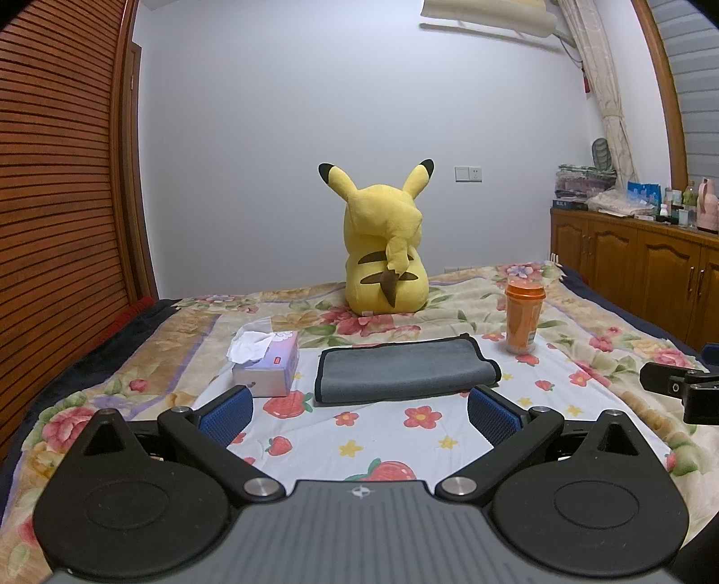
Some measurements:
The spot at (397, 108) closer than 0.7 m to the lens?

No

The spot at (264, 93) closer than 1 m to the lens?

No

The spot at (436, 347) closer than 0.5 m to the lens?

No

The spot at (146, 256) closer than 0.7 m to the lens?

No

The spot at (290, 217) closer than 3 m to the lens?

Yes

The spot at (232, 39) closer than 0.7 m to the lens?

No

